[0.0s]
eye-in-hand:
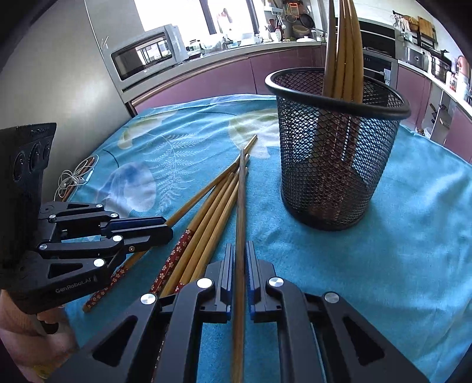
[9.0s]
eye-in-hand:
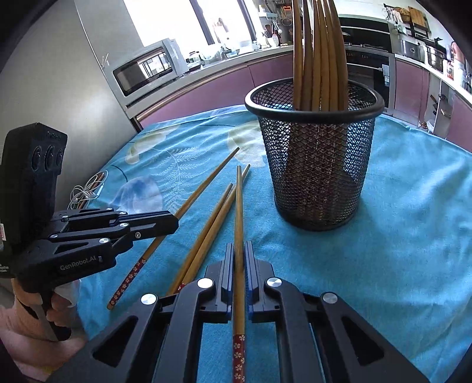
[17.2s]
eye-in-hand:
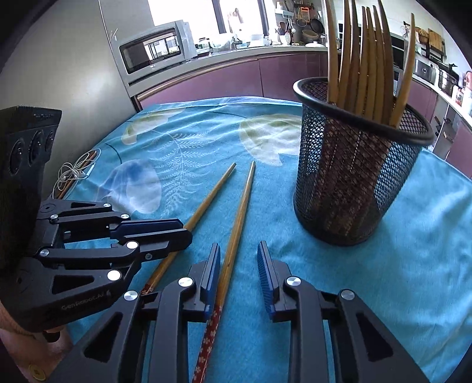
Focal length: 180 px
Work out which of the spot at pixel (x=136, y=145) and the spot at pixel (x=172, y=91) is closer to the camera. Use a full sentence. Checking the spot at pixel (x=136, y=145) against the spot at pixel (x=172, y=91), the one with less depth is the spot at pixel (x=136, y=145).
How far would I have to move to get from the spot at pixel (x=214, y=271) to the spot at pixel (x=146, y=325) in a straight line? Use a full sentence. Going straight from the spot at pixel (x=214, y=271) to the spot at pixel (x=146, y=325) covers 0.049m.
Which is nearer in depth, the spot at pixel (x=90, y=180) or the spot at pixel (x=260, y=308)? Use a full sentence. In the depth comparison of the spot at pixel (x=90, y=180) and the spot at pixel (x=260, y=308), the closer one is the spot at pixel (x=260, y=308).
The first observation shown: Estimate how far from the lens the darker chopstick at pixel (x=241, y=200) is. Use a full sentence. The camera's distance to the darker chopstick at pixel (x=241, y=200) comes out to 0.155m.
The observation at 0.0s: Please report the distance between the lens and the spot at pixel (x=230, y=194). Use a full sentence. Judging by eye, the spot at pixel (x=230, y=194) is 0.165m from the camera.
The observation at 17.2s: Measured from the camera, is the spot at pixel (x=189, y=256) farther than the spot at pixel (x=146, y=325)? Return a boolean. true
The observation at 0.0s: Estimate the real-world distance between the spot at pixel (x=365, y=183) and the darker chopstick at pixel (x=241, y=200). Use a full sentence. The distance of the spot at pixel (x=365, y=183) from the darker chopstick at pixel (x=241, y=200) is about 0.099m.
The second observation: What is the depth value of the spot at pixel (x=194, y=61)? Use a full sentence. In camera coordinates, the spot at pixel (x=194, y=61) has a depth of 1.111m.
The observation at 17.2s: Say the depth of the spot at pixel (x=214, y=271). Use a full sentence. The camera's distance to the spot at pixel (x=214, y=271) comes out to 0.096m.
